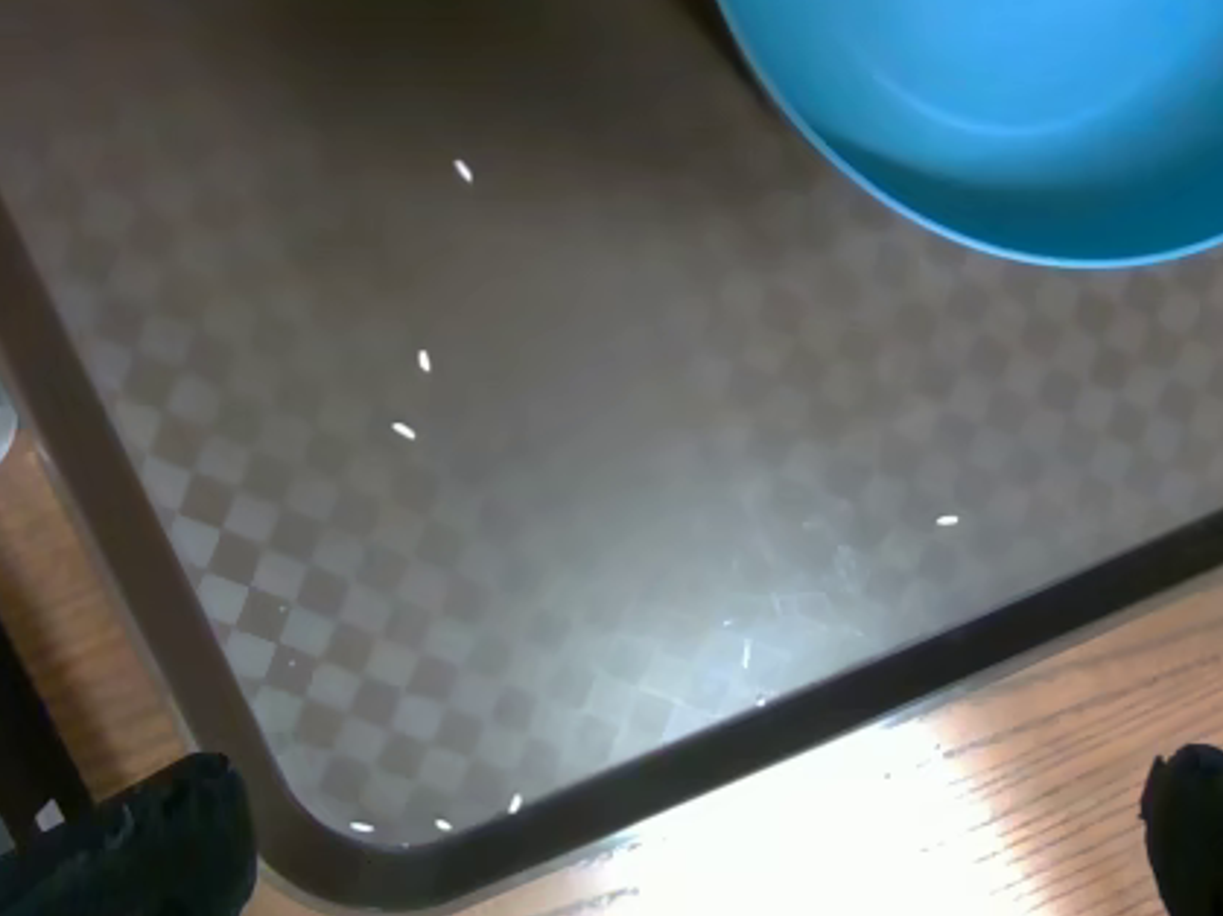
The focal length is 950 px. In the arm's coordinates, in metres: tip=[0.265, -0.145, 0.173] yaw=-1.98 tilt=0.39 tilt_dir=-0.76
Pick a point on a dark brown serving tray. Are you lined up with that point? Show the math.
Dark brown serving tray: at (599, 465)
Spot straight below the gripper: (600, 527)
Gap right in the picture ~ 0.000 m
Gap up in the picture ~ 0.018 m
Picture right, in the arm's axes = (cos(yaw), sin(yaw)) = (cos(-1.98), sin(-1.98)) = (-0.398, -0.917)
Picture up, in the arm's axes = (-sin(yaw), cos(yaw)) = (0.917, -0.398)
Move = gap right * picture right + gap up * picture up = 0.000 * (-0.398, -0.917) + 0.018 * (0.917, -0.398) = (0.017, -0.007) m
Goal = tip + move = (0.265, -0.145) + (0.017, -0.007) = (0.282, -0.152) m
Distance to move = sqrt(0.017**2 + (-0.007)**2) = 0.018 m
Lined up (within 0.02 m)? 0.018 < 0.02, so yes
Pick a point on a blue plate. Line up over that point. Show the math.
Blue plate: at (1090, 100)
Spot straight below the gripper: (600, 527)
Gap right in the picture ~ 0.141 m
Gap up in the picture ~ 0.127 m
Picture right, in the arm's axes = (cos(yaw), sin(yaw)) = (cos(-1.98), sin(-1.98)) = (-0.398, -0.917)
Picture up, in the arm's axes = (-sin(yaw), cos(yaw)) = (0.917, -0.398)
Move = gap right * picture right + gap up * picture up = 0.141 * (-0.398, -0.917) + 0.127 * (0.917, -0.398) = (0.060, -0.180) m
Goal = tip + move = (0.265, -0.145) + (0.060, -0.180) = (0.325, -0.325) m
Distance to move = sqrt(0.060**2 + (-0.180)**2) = 0.190 m
Lined up to begin with (within 0.02 m)? 0.190 >= 0.02, so no
